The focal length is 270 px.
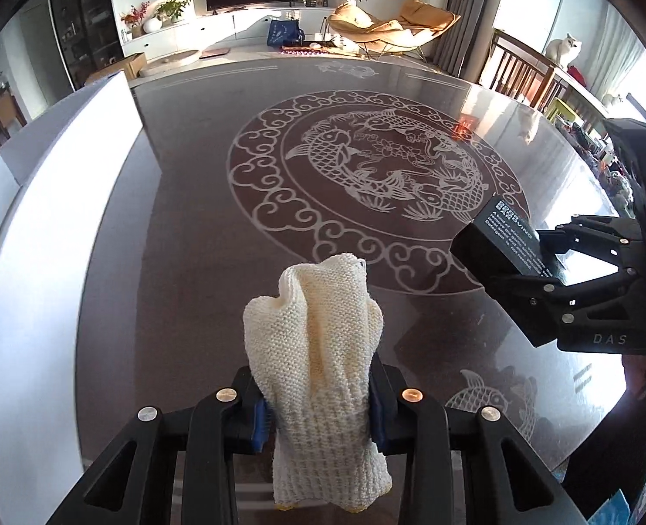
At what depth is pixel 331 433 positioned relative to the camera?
7.8cm

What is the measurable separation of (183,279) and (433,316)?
0.20m

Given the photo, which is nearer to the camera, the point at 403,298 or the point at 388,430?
the point at 388,430

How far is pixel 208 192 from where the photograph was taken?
236mm

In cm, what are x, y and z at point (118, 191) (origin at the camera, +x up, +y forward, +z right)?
(8.5, 23.3, -23.1)

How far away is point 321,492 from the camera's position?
75 mm

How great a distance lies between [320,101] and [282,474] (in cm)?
40.5

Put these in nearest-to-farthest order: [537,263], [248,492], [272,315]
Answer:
[272,315], [248,492], [537,263]

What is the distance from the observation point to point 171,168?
252 mm

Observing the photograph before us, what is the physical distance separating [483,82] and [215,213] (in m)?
2.65

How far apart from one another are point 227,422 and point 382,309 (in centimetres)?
14.5

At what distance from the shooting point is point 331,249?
21.3 cm

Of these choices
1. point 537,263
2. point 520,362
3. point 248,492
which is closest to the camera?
point 248,492

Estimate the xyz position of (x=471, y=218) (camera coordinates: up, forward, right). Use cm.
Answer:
(4.8, 24.9, 15.6)

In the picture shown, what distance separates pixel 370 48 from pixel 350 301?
1.95 m

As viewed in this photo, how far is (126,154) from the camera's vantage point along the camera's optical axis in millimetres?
251

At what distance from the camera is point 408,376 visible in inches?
6.68

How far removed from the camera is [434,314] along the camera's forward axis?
19.4 centimetres

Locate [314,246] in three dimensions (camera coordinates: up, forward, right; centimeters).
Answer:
(1.2, 21.4, -0.7)

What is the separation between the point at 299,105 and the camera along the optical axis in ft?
1.07

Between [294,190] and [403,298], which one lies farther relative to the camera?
[294,190]

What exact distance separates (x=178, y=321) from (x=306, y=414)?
13.8 cm

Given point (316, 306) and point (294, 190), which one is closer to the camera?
point (316, 306)
